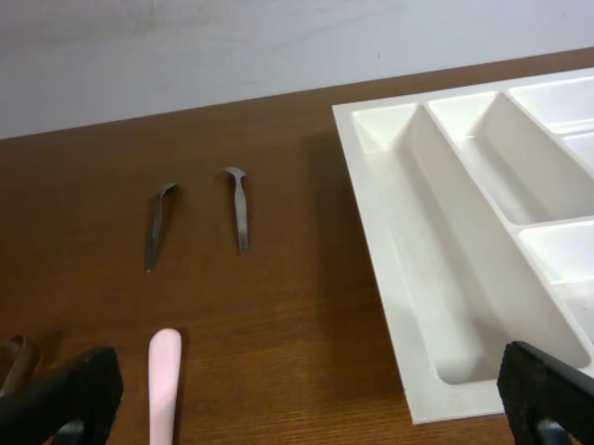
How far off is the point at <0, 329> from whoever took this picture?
12.6 inches
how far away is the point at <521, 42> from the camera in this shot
22.3 inches
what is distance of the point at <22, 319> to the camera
12.8 inches
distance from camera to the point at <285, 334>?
10.9 inches
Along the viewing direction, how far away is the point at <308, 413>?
9.2 inches
